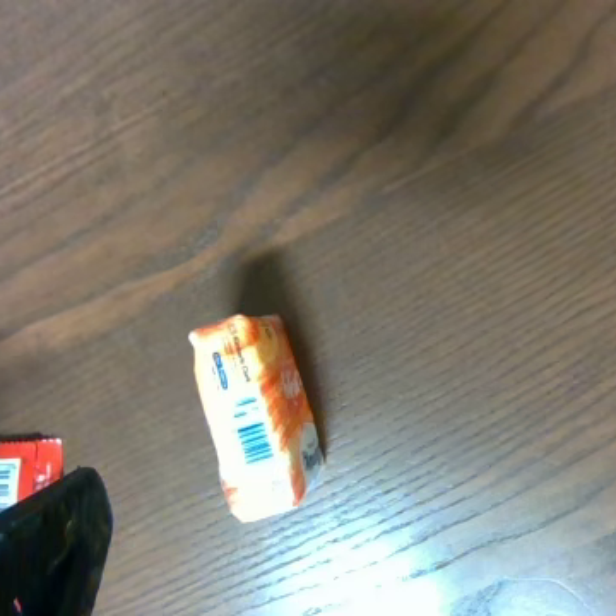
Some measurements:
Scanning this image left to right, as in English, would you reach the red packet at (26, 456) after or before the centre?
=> Before.
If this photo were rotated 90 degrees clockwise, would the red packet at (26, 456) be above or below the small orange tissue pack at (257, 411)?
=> Above.
